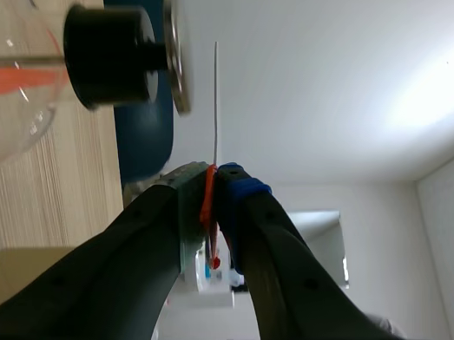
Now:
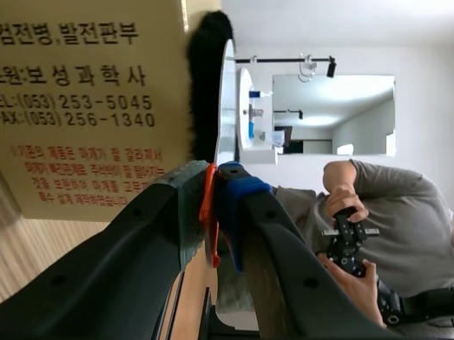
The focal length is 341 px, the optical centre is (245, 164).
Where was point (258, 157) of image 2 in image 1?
[214, 300]
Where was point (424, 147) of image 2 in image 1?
[376, 276]
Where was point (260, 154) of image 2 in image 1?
[217, 298]
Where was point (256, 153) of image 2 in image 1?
[212, 297]
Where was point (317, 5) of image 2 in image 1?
[263, 156]
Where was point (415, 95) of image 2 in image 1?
[360, 227]
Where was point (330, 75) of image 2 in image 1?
hidden
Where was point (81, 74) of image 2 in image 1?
out of view
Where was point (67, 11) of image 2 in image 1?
out of view
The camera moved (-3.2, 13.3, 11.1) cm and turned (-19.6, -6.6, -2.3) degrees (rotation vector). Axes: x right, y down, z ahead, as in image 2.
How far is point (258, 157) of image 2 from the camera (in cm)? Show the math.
In image 1: (214, 300)
Lens distortion: small
Without the rotation = (214, 300) rotated by (19.6, 6.6, 2.3) degrees = (252, 176)
Parallax in y = 176 - 157 = 19 px
Pixels from centre = 176 - 164 = 12 px
Depth = (focal length * move down - pixels from centre * move ahead) / parallax = (341 * 13.3 - 12 * 11.1) / 19 = (4535.3 - 133.2) / 19 = 4402.1 / 19 = 231.7 cm
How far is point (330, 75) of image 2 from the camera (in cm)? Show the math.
In image 1: hidden, so can't triangulate
Estimated depth: about 185.8 cm
